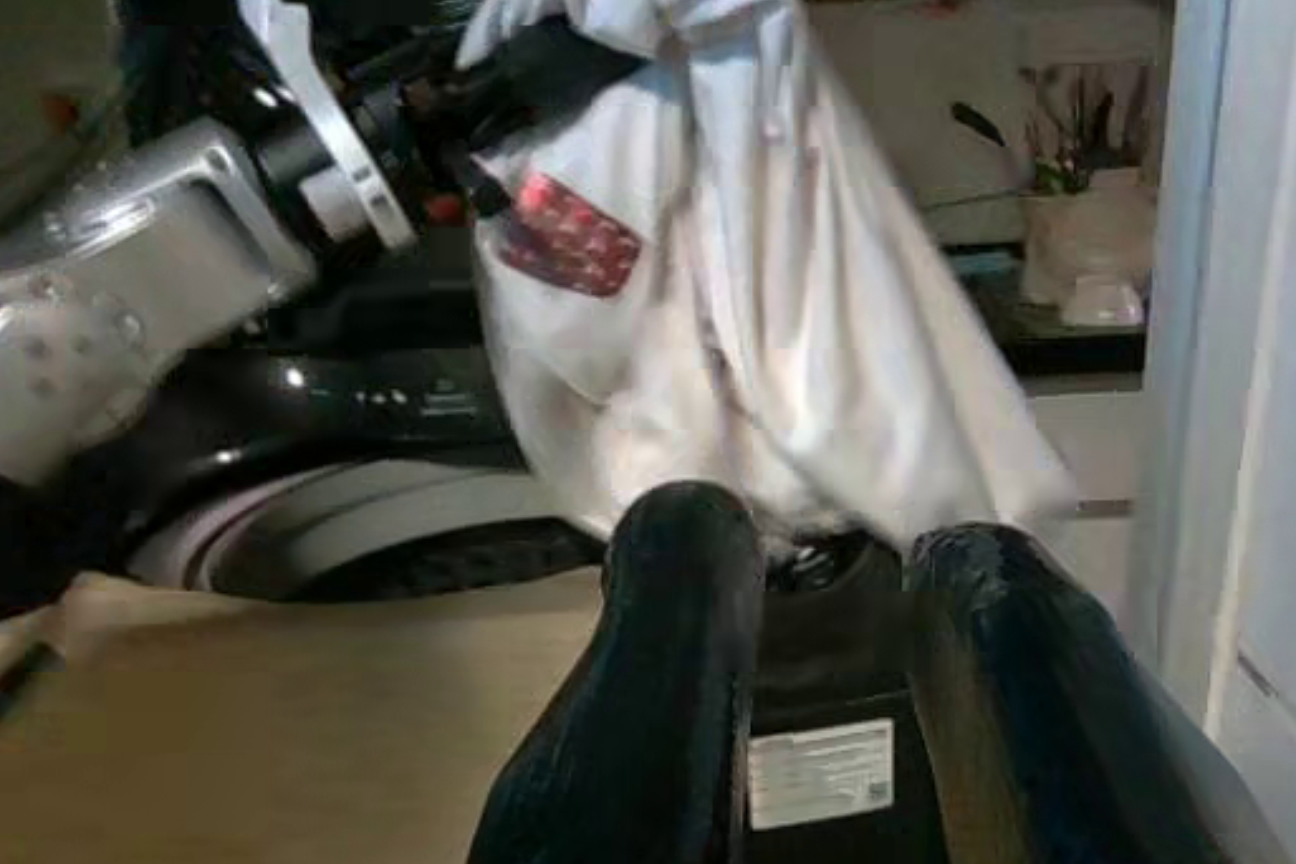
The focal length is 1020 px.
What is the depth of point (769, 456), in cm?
38.8
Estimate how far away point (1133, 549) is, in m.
0.383
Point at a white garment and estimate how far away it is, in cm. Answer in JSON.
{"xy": [701, 294], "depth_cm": 37.4}
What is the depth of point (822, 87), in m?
0.347
